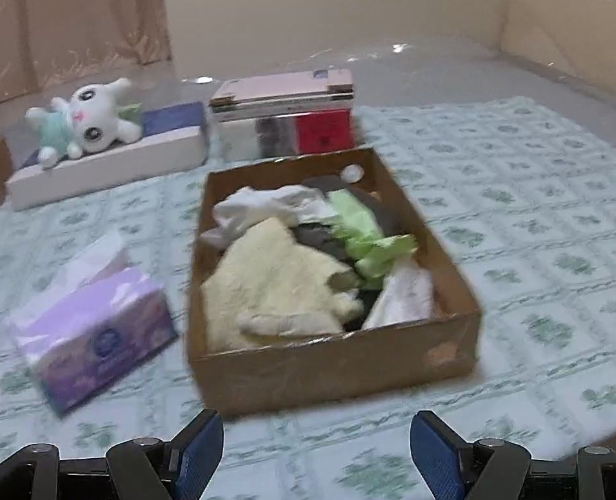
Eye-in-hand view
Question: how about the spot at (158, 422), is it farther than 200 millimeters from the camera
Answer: yes

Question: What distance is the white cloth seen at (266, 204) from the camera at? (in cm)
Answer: 41.1

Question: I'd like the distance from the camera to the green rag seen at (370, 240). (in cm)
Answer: 42.1

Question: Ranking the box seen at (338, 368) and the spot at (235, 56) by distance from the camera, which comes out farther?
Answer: spot at (235, 56)

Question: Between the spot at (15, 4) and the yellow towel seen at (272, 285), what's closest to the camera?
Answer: yellow towel seen at (272, 285)

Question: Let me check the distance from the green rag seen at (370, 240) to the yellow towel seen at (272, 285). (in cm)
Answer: 11.1

